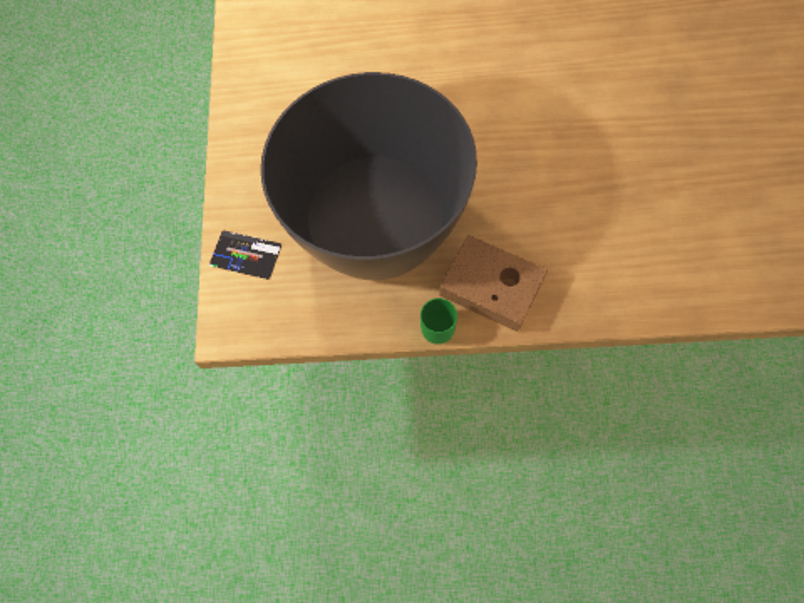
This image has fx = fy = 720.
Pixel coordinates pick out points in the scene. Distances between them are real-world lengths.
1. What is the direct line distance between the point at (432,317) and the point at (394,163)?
roughly 0.230 m
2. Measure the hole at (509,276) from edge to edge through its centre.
roughly 0.025 m
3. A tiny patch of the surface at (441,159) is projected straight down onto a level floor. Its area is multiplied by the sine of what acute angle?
roughly 16 degrees
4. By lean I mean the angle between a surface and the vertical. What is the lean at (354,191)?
roughly 90 degrees
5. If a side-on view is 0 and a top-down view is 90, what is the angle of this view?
roughly 69 degrees
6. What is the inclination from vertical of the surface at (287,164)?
roughly 13 degrees
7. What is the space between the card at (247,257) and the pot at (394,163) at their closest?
roughly 0.036 m
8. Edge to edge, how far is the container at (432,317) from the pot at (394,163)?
roughly 0.046 m
